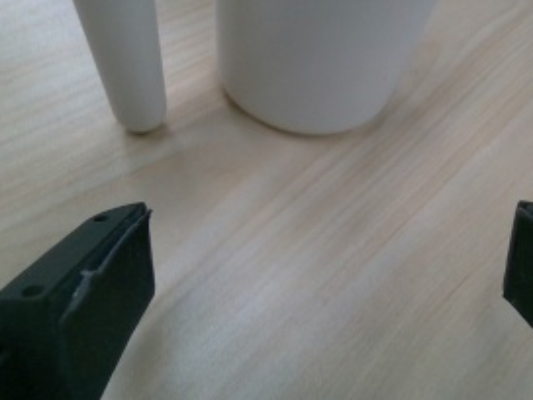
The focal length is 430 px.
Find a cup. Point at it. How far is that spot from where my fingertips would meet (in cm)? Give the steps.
Where the fingertips would meet: at (326, 220), depth ≈ 11.2 cm
Cup: at (320, 20), depth ≈ 11.2 cm
Forward = object depth − fingertip depth = 11.2 − 11.2 = 0.0 cm
Right of the fingertips ≈ -0.2 cm
Down from the fingertips ≈ -5.3 cm
Total distance = √(forward² + right² + down²) = √(0.0² + (-0.2)² + (-5.3)²) = 5.3 cm
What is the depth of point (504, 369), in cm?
12.0
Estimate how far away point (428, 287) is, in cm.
13.1
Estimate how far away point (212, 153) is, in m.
0.145
